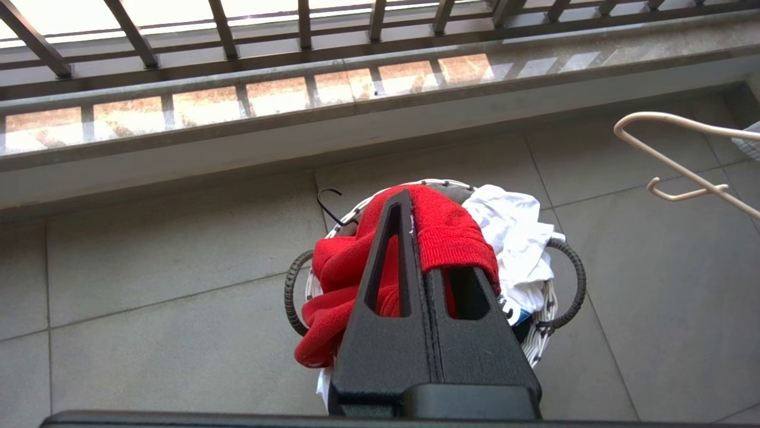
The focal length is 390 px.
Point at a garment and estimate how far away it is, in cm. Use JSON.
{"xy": [502, 210], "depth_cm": 59.3}
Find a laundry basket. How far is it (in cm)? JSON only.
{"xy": [544, 321], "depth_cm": 57.6}
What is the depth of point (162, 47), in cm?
62.6
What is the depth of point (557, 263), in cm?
97.0
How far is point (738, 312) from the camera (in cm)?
100.6
